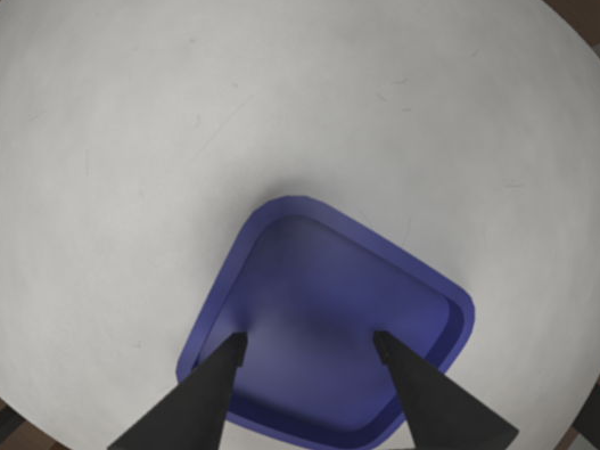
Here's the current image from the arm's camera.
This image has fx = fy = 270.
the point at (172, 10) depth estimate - 11.2 centimetres.
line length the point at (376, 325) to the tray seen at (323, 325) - 2.8 centimetres.
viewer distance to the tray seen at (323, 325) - 12.7 centimetres.
